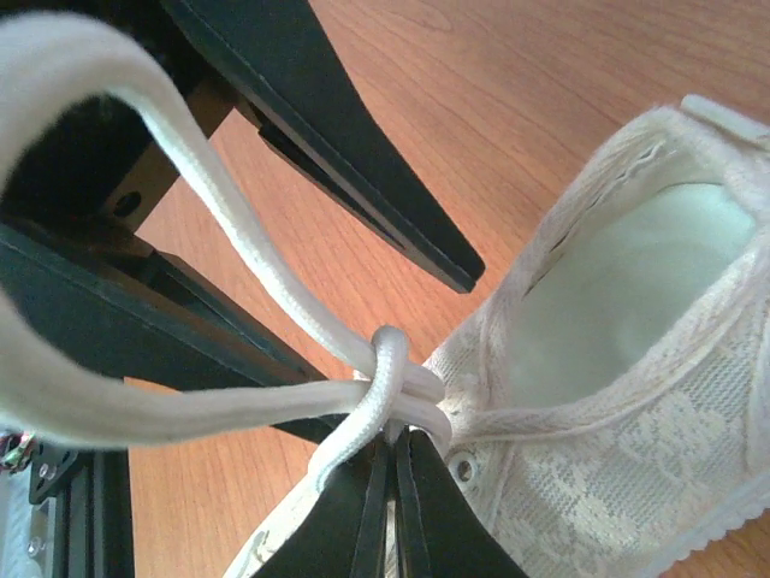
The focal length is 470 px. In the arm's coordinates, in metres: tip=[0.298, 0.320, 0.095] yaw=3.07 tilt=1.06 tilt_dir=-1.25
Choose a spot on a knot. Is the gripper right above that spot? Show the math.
Knot: pixel (383, 403)
Spot straight below the gripper: (390, 455)
Error right in the image ≈ 0.012 m
Error up in the image ≈ 0.004 m
Image right, in the arm's axes = (cos(yaw), sin(yaw)) = (cos(3.07), sin(3.07)) = (-0.997, 0.072)
Image up, in the arm's axes = (-sin(yaw), cos(yaw)) = (-0.072, -0.997)
Move = error right · image right + error up · image up = 0.012 · (-0.997, 0.072) + 0.004 · (-0.072, -0.997) = (-0.012, -0.003) m
New position = tip + move = (0.298, 0.320) + (-0.012, -0.003) = (0.286, 0.317) m
Distance to move = √((-0.012)² + (-0.003)²) = 0.012 m
Lined up (within 0.02 m)? 0.012 < 0.02, so yes
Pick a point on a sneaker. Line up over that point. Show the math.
Sneaker: pixel (605, 403)
Spot straight below the gripper: (390, 455)
Error right in the image ≈ 0.040 m
Error up in the image ≈ 0.008 m
Image right, in the arm's axes = (cos(yaw), sin(yaw)) = (cos(3.07), sin(3.07)) = (-0.997, 0.072)
Image up, in the arm's axes = (-sin(yaw), cos(yaw)) = (-0.072, -0.997)
Move = error right · image right + error up · image up = 0.040 · (-0.997, 0.072) + 0.008 · (-0.072, -0.997) = (-0.040, -0.005) m
New position = tip + move = (0.298, 0.320) + (-0.040, -0.005) = (0.258, 0.315) m
Distance to move = √((-0.040)² + (-0.005)²) = 0.040 m
Lined up to begin with (within 0.02 m)? 0.040 ≥ 0.02, so no
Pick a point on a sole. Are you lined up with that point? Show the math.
Sole: pixel (744, 496)
Spot straight below the gripper: (390, 455)
Error right in the image ≈ 0.057 m
Error up in the image ≈ -0.007 m
Image right, in the arm's axes = (cos(yaw), sin(yaw)) = (cos(3.07), sin(3.07)) = (-0.997, 0.072)
Image up, in the arm's axes = (-sin(yaw), cos(yaw)) = (-0.072, -0.997)
Move = error right · image right + error up · image up = 0.057 · (-0.997, 0.072) + (-0.007) · (-0.072, -0.997) = (-0.056, 0.011) m
New position = tip + move = (0.298, 0.320) + (-0.056, 0.011) = (0.242, 0.331) m
Distance to move = √((-0.056)² + 0.011²) = 0.057 m
Lined up (within 0.02 m)? 0.057 ≥ 0.02, so no
